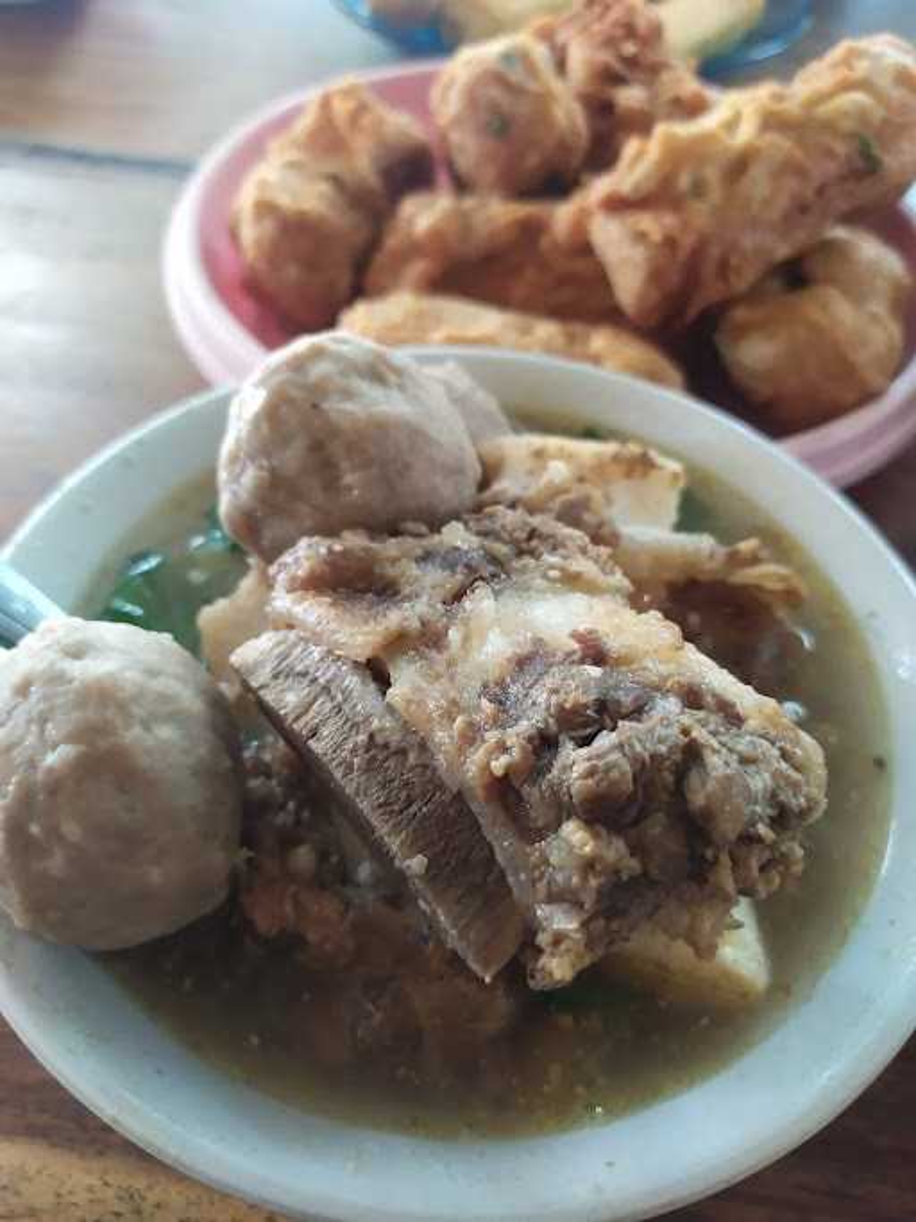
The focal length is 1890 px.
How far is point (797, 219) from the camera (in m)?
0.422
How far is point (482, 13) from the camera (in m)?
0.573
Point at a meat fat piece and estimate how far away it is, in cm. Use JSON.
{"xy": [695, 972], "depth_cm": 29.2}
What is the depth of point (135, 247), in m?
0.507
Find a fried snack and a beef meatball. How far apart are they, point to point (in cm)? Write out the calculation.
Fried snack: pixel (503, 331), depth ≈ 42.4 cm
Beef meatball: pixel (342, 446), depth ≈ 30.8 cm
Offset in the image plane ≈ 4.6 cm
Depth offset = 42.4 − 30.8 = 11.6 cm
Distance = √(offset in the image plane² + depth offset²) = √(4.6² + 11.6²) = 12.5 cm
